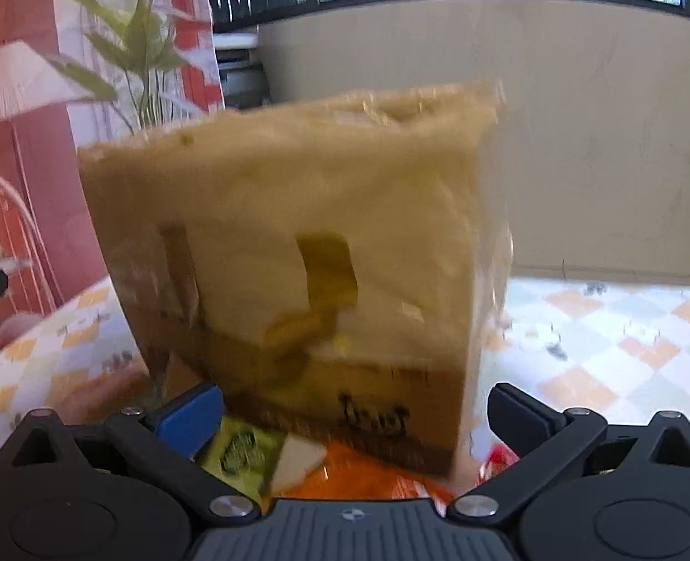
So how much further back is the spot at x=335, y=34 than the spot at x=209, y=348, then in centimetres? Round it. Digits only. 101
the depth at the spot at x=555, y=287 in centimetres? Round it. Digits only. 44
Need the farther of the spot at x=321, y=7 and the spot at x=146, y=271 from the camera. spot at x=321, y=7
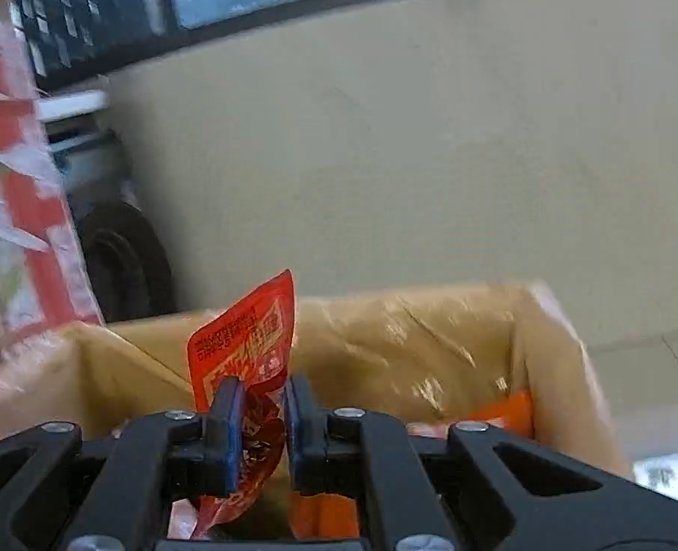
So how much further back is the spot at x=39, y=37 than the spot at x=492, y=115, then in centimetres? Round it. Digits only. 23
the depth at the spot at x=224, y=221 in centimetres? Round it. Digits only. 144
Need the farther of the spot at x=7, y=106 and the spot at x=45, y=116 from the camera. spot at x=45, y=116
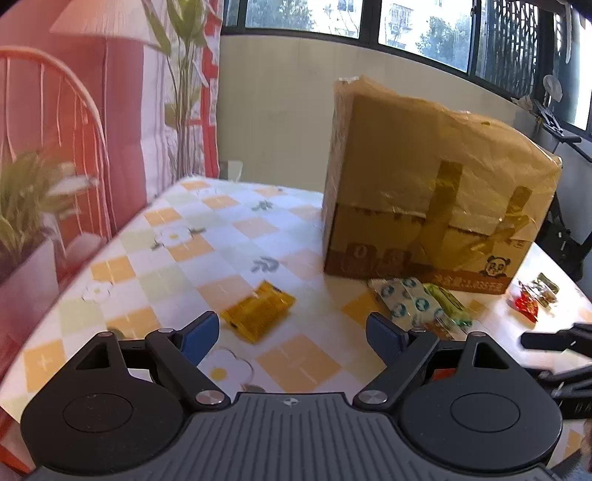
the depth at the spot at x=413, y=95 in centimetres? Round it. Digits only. 127
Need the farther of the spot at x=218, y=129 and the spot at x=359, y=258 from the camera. spot at x=218, y=129
